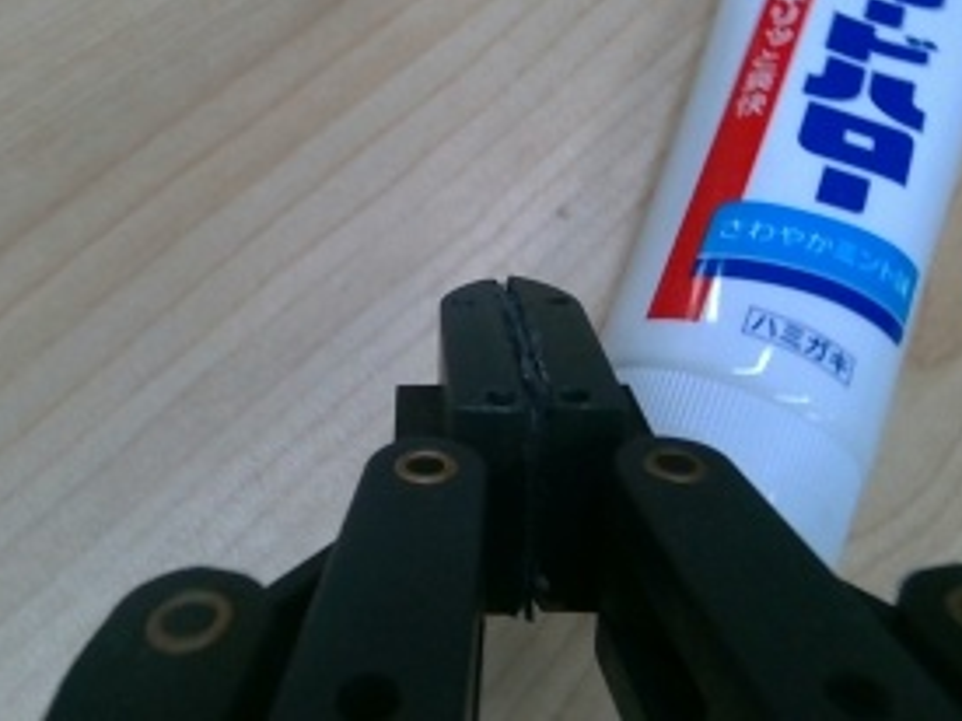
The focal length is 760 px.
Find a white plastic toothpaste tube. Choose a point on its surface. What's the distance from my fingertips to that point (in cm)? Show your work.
Where the fingertips would meet: at (491, 314), depth ≈ 11.2 cm
White plastic toothpaste tube: at (760, 316), depth ≈ 11.9 cm
Ahead = object depth - fingertip depth = 11.9 - 11.2 = 0.7 cm
Right of the fingertips ≈ 4.3 cm
Down from the fingertips ≈ 0.0 cm
Total distance = √(ahead² + right² + down²) = √(0.7² + 4.3² + 0.0²) = 4.4 cm
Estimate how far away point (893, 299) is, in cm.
12.1
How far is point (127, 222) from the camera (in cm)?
14.3
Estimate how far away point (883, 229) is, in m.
0.123
